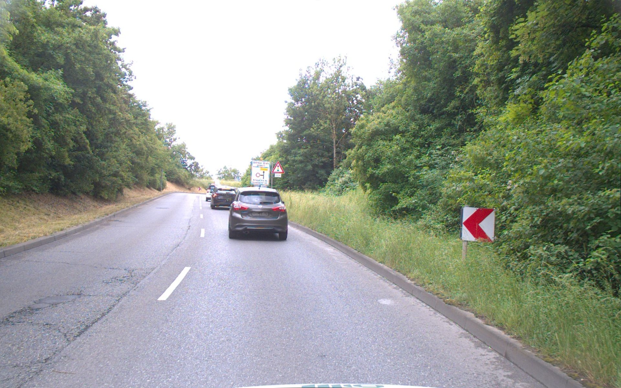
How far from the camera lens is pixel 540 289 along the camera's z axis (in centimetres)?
540

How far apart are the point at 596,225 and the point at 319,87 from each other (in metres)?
45.1

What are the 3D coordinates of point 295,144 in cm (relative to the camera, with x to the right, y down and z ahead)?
(-210, -475, 5576)

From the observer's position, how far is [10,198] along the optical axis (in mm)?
17294

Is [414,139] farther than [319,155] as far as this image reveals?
No

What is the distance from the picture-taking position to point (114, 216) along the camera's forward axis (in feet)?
71.3

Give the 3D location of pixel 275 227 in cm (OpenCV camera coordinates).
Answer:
(-118, 102, 1517)

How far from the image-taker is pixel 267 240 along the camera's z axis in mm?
15555

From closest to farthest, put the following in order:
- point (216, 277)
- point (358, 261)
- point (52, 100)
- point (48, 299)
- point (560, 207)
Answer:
point (560, 207) < point (48, 299) < point (216, 277) < point (358, 261) < point (52, 100)

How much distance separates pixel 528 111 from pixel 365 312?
6213 millimetres

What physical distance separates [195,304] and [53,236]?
822cm

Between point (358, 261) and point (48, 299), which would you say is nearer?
point (48, 299)

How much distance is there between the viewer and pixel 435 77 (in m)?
17.6

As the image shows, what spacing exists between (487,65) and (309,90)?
40238mm

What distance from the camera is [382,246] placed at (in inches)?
434

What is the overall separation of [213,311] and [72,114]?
49.6 feet

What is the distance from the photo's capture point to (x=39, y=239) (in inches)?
501

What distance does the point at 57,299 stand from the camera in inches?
278

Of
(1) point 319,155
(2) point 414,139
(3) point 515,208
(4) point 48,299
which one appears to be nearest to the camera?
(4) point 48,299

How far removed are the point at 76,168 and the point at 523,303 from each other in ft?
72.0

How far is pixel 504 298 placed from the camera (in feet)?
19.2

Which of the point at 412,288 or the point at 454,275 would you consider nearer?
the point at 454,275

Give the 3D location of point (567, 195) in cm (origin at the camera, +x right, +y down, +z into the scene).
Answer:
(282, 4, 585)
